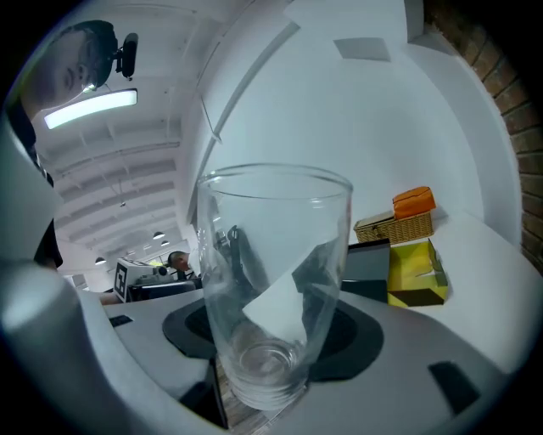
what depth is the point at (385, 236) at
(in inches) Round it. Approximately 15in.
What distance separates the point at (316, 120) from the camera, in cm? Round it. Looks like 55cm.
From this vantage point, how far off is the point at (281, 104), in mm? 644mm or so.
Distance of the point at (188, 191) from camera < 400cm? Yes
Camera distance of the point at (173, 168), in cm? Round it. Roughly 291cm.
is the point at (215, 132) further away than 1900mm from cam No
